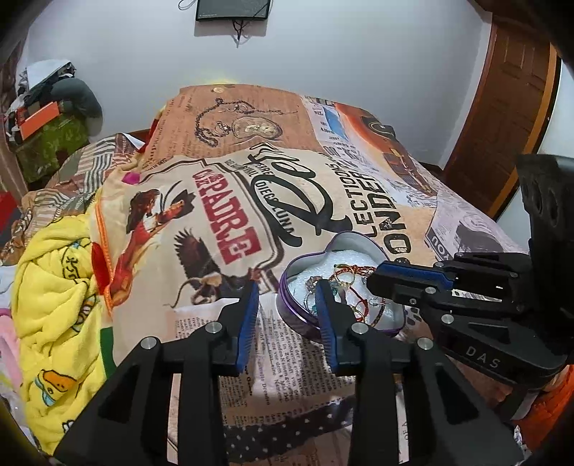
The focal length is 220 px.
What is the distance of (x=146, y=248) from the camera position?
214mm

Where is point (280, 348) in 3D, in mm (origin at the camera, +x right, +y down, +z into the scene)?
(-6, 87, 146)

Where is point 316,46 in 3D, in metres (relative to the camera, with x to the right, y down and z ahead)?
(0.176, -1.140, 0.992)

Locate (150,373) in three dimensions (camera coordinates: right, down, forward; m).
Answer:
(-0.044, 0.046, 0.049)

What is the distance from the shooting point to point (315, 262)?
0.587 ft

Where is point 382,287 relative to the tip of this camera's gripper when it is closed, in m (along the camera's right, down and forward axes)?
(0.066, 0.004, 0.009)

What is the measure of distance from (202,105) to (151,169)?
248 mm

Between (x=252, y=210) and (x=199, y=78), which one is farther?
(x=199, y=78)

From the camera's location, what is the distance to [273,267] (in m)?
0.200

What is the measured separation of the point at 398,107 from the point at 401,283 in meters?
1.786

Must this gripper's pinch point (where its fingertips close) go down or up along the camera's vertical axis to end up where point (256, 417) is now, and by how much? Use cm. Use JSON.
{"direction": "down", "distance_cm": 9.4}

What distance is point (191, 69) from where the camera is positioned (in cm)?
96.0

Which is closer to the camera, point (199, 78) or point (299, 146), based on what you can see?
point (299, 146)

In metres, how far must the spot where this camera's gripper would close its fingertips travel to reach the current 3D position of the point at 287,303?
0.024

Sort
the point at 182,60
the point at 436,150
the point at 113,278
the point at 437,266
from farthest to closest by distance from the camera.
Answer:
the point at 436,150 > the point at 182,60 > the point at 113,278 > the point at 437,266

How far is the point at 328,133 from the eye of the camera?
1.868 ft

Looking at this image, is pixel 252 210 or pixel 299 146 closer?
pixel 252 210

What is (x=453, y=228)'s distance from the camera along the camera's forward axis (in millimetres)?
294

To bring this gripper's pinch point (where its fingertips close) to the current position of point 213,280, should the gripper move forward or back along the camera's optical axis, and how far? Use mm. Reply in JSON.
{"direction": "forward", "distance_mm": 53}

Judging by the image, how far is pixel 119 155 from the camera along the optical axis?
62.8 cm

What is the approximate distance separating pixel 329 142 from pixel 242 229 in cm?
42.7

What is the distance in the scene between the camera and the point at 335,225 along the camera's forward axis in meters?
0.243

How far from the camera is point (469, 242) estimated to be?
0.284m

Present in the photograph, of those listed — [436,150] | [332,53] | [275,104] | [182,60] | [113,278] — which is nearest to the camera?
[113,278]

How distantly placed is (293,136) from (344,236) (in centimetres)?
40.0

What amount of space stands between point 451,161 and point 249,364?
2.404 meters

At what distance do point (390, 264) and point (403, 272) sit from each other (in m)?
0.014
